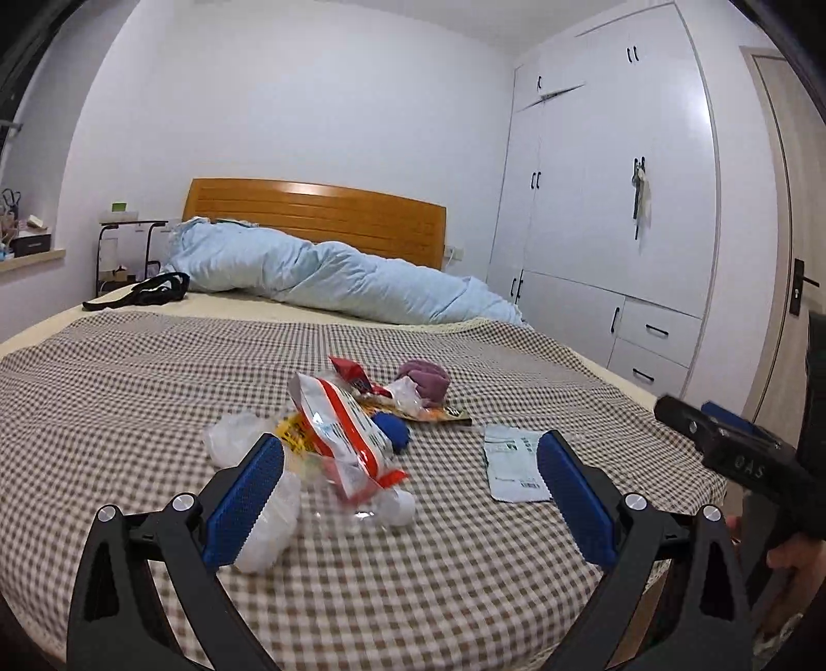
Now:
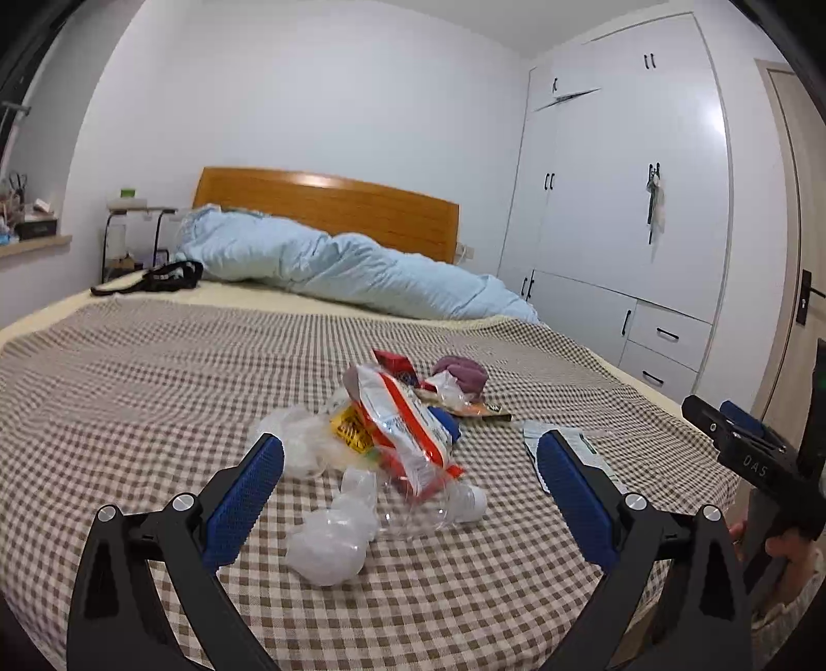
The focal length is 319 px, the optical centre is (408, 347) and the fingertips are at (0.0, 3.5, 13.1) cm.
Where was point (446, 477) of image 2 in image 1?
[383, 481]
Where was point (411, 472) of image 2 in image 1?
[344, 476]
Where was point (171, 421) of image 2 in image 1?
[143, 427]
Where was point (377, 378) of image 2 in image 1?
[318, 386]
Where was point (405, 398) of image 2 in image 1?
[344, 405]
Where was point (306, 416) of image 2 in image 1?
[253, 422]
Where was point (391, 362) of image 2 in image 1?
[344, 369]
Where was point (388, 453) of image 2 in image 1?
[325, 457]
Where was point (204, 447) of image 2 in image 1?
[167, 449]
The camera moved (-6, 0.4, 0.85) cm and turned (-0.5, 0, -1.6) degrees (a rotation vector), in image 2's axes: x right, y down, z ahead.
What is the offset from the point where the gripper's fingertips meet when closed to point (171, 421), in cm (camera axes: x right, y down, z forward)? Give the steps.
In image 1: (143, 427)
Lens distortion: too large to triangulate
Estimated depth ≈ 24.5 cm
Right of the camera ≈ -23.5 cm
Down from the camera ≈ 7.4 cm
From the fingertips = (right, down, depth) - fingertips = (-23.5, 7.4, 24.5) - (0.0, 3.5, 13.1) = (-23.5, 3.9, 11.4) cm
Would closing now pinch that exact spot? no
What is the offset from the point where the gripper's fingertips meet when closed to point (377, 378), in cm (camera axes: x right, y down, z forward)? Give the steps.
In image 1: (318, 386)
Lens distortion: small
Corrected for the turn = (318, 386) rotated by (0.5, 0, 1.6) degrees = (317, 381)
Shift in x = 317 - 377 = -60 px
Pixels from centre = 317 - 408 = -91 px
Depth = (focal length * move right - pixels from centre * move ahead) / shift = (319 * (-6) - (-91) * 0.85) / (-60) = (-1914 - (-77.35)) / (-60) = -1836.65 / (-60) = 30.6 cm
Right of the camera = (x - centre x) * depth / focal length = (377 - 408) * 30.6 / 319 = -3.0 cm
Down from the camera = (y - centre y) * depth / focal length = (378 - 347) * 30.6 / 319 = 3.0 cm
From the fingertips = (right, down, depth) - fingertips = (-3.0, 3.0, 30.6) - (0.0, 3.5, 13.1) = (-3.0, -0.5, 17.5) cm
Would closing now pinch that exact spot? no
